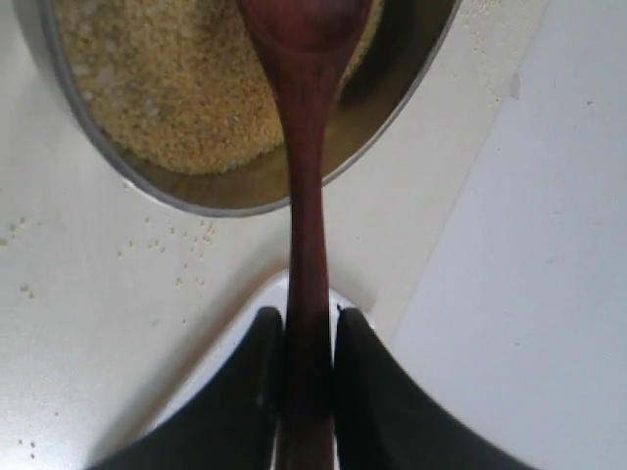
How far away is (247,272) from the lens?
29.4cm

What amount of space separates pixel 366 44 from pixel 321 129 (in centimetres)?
8.0

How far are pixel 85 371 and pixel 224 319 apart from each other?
8.7cm

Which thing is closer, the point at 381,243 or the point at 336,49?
the point at 336,49

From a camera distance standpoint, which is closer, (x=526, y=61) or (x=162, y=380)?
(x=162, y=380)

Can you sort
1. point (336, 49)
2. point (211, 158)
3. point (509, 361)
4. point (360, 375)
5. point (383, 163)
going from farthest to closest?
point (509, 361) > point (383, 163) > point (211, 158) > point (336, 49) > point (360, 375)

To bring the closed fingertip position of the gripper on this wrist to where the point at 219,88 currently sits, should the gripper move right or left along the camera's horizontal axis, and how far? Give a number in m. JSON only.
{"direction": "left", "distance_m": 0.026}

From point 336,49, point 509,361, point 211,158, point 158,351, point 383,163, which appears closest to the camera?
point 336,49

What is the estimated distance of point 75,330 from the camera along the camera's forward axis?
0.718 feet

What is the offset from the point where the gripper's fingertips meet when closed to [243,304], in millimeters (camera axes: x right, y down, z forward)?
(-43, 26, 189)

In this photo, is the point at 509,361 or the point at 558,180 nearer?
the point at 558,180

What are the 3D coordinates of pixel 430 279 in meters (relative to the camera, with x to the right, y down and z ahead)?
(0.141, 0.077, 0.571)

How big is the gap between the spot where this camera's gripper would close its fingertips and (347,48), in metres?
0.074

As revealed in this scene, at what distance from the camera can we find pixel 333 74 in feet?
0.392

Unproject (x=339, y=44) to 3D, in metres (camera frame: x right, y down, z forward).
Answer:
(0.007, -0.042, 0.120)

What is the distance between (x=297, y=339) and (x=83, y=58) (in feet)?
0.248

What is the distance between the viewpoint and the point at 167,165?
137 millimetres

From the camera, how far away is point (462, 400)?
582 millimetres

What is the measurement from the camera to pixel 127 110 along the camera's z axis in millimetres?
121

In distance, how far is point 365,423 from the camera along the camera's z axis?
0.236 feet

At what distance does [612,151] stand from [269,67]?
38.1cm

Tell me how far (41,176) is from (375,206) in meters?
0.252

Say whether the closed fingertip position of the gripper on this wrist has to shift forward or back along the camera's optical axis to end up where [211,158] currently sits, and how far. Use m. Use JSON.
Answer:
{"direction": "forward", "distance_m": 0.029}

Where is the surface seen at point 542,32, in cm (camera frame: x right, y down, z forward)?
(19.6, -15.4, 41.4)

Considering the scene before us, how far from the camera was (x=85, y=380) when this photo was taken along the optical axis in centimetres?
24.2

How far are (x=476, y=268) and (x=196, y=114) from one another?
0.445 m

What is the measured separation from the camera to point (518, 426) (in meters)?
0.534
